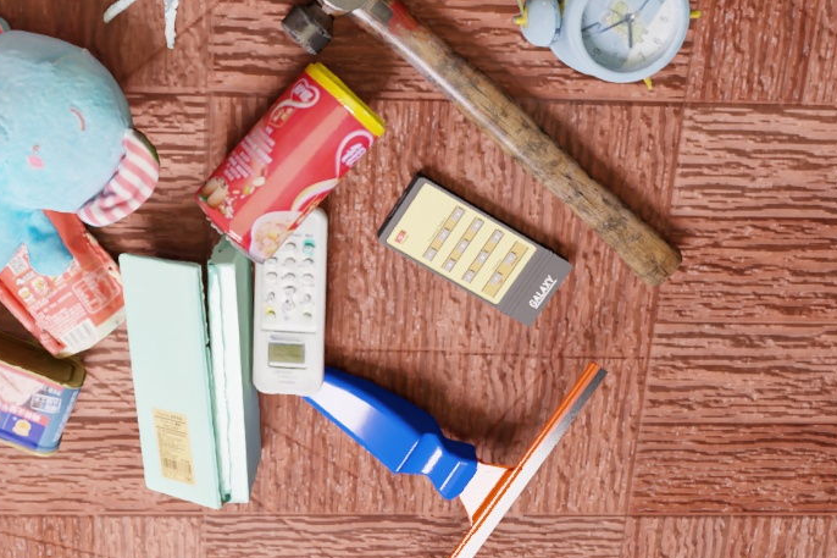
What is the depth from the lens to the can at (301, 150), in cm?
73.9
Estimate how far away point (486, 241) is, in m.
0.80
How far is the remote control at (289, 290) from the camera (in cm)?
78.6
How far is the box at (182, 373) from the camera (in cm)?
78.7
